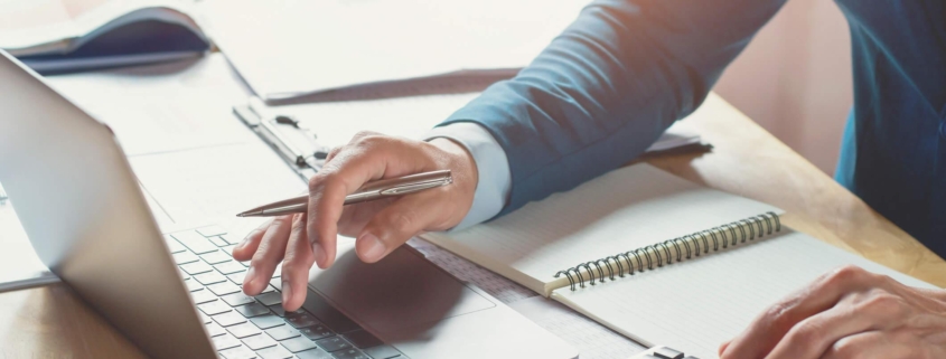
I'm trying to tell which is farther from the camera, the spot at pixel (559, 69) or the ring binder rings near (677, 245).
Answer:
the spot at pixel (559, 69)
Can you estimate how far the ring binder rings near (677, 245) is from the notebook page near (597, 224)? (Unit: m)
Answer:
0.066 m
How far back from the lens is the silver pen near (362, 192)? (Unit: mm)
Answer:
819 mm
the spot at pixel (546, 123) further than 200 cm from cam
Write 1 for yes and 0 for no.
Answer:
0
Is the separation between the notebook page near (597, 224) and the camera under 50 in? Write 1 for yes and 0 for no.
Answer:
1
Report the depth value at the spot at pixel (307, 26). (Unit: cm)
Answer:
133.8 cm
